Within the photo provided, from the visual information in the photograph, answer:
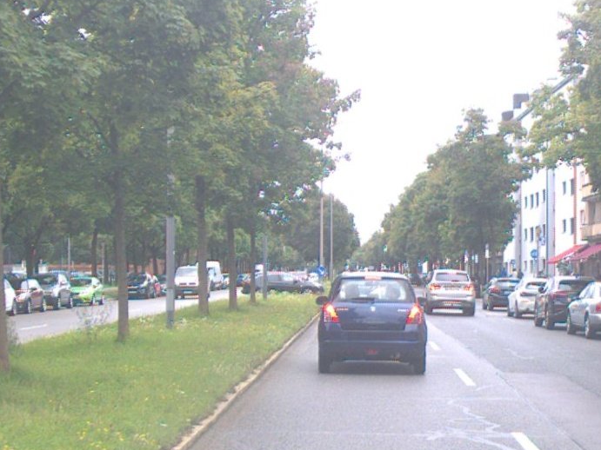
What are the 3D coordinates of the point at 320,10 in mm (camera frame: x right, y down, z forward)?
(516, -5047, 34968)

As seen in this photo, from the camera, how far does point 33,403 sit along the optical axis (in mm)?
13951

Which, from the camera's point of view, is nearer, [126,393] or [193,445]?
[193,445]

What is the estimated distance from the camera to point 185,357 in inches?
794

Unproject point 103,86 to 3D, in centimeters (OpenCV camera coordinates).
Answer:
(-223, -149, 1613)

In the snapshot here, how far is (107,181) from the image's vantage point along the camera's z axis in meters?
24.0

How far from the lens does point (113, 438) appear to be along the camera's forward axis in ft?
35.6

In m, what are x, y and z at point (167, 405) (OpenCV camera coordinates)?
(-1.28, 1.66, 13.62)

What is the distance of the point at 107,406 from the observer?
44.3 feet

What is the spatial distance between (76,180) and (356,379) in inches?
233

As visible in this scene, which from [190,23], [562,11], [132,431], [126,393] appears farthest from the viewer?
[562,11]

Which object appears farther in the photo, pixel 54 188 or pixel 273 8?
pixel 273 8

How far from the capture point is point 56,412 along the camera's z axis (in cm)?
1322

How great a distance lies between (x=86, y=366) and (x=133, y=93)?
419 centimetres

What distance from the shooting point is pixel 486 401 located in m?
16.4

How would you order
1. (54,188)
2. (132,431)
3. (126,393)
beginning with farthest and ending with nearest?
(54,188), (126,393), (132,431)

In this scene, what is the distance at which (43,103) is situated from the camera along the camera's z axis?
604 inches

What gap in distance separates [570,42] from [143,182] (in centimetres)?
1988

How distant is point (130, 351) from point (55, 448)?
1095 centimetres

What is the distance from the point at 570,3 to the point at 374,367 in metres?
29.6

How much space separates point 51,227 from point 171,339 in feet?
183

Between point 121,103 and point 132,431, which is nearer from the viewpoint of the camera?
point 132,431

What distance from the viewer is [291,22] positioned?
113ft
